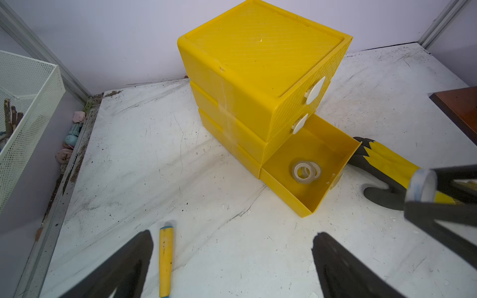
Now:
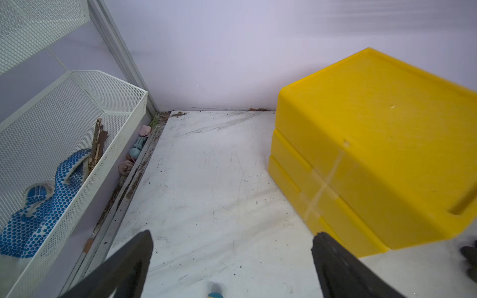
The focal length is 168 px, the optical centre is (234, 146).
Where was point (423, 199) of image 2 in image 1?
[262, 93]
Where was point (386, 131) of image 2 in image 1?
[251, 57]
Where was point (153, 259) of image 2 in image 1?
[107, 221]
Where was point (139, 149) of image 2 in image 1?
[76, 135]
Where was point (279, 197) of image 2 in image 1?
[215, 144]
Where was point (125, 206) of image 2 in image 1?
[71, 189]
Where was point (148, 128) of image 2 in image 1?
[82, 113]
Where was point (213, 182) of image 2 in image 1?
[155, 146]
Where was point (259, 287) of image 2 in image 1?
[203, 213]
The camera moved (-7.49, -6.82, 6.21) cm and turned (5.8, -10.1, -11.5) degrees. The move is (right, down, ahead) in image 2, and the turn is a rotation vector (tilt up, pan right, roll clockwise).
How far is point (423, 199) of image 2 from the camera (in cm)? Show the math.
In image 1: (262, 93)
Lens distortion: small
With the camera's turn undone = (262, 93) rotated by (-5.8, 10.1, 11.5) degrees = (301, 119)
Parallax in x = 301 - 423 = -122 px
Pixels from centre = 301 - 234 = 67 px
Depth = (focal length * move right - pixels from centre * move ahead) / parallax = (168 * (-7.49) - 67 * 6.21) / (-122) = (-1258.32 - 416.07) / (-122) = -1674.39 / (-122) = 13.7 cm
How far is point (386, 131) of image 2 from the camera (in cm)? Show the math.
In image 1: (251, 57)
Lens distortion: small, but non-square pixels can throw off triangulation
Depth: about 17.9 cm
